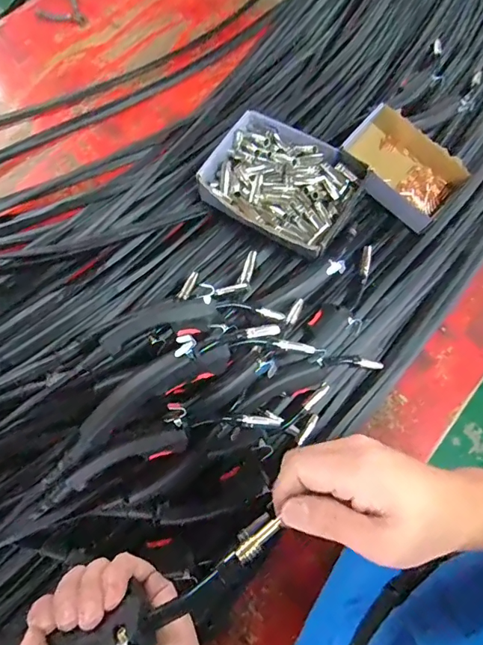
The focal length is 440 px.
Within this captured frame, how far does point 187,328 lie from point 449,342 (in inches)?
17.71

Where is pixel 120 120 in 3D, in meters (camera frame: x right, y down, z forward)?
(-0.247, -0.412, 0.908)

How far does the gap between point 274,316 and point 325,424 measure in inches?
7.36

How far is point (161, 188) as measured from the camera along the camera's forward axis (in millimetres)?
800

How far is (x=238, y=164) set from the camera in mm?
776

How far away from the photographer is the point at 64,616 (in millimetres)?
285

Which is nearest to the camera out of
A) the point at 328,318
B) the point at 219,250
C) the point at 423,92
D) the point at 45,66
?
the point at 328,318

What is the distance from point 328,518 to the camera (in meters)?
0.294

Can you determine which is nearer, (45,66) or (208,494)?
(208,494)

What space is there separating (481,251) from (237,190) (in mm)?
450

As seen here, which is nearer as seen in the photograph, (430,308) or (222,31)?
(430,308)

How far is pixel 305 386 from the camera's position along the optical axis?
25.34 inches

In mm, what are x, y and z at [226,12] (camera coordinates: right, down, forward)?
(-35, -700, 1004)

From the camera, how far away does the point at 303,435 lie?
0.669 meters

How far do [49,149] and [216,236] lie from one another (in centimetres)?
41.0

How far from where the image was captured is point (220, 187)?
76.0 centimetres

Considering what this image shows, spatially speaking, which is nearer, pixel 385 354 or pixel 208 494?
pixel 208 494

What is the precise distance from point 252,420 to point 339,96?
76.7 centimetres

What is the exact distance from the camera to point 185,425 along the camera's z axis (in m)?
0.549

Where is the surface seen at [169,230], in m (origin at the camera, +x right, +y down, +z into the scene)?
(-0.127, -0.161, 0.782)

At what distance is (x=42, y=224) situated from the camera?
2.599 ft

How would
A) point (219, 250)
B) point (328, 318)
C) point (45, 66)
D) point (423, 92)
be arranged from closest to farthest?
point (328, 318), point (219, 250), point (423, 92), point (45, 66)

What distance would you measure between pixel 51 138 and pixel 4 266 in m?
0.316
